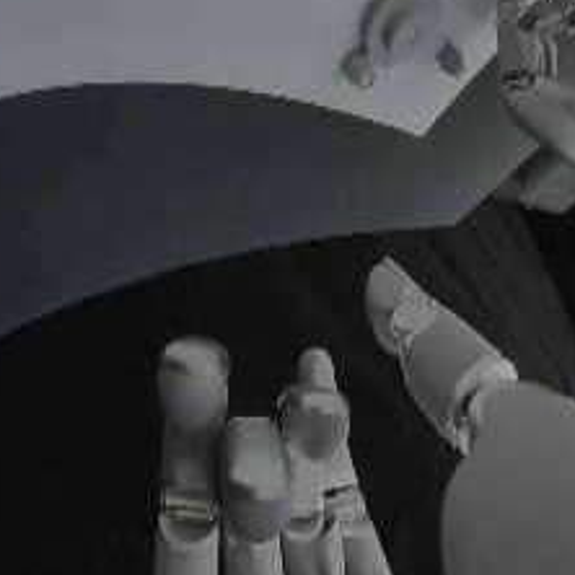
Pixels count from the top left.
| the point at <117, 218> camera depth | 25.3 centimeters |
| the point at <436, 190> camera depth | 57.3 centimeters |
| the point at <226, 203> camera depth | 32.0 centimeters |
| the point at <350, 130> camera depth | 33.0 centimeters |
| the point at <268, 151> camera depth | 29.7 centimeters |
